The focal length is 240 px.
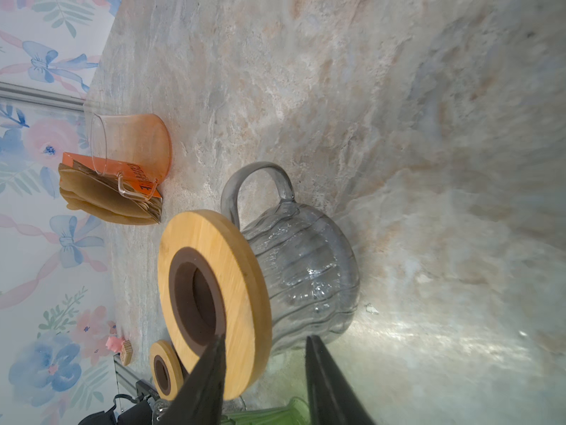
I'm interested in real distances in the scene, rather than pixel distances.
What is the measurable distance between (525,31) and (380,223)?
11.3cm

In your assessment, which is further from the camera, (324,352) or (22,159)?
(22,159)

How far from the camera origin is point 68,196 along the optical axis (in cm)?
33.4

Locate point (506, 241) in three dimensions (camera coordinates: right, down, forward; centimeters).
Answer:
(11.8, 1.4, 13.6)

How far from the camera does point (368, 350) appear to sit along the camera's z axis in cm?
18.7

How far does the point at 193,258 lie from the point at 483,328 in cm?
16.9

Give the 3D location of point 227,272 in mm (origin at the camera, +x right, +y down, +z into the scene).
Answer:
(-27, 26, 111)

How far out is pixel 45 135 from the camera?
0.646 meters

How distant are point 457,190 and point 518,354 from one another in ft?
0.284

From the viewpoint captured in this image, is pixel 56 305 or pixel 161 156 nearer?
pixel 161 156

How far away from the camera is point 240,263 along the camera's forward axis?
0.348 feet

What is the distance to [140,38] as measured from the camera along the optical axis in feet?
1.280

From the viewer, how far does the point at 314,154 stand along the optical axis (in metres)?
0.203

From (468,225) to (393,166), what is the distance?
2.07 inches

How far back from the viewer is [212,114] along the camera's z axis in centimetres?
28.5

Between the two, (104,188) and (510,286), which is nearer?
(510,286)

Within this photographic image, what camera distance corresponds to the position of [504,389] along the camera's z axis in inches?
5.58

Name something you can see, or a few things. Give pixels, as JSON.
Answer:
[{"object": "orange cup", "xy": [135, 146]}, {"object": "grey glass carafe", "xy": [304, 272]}]
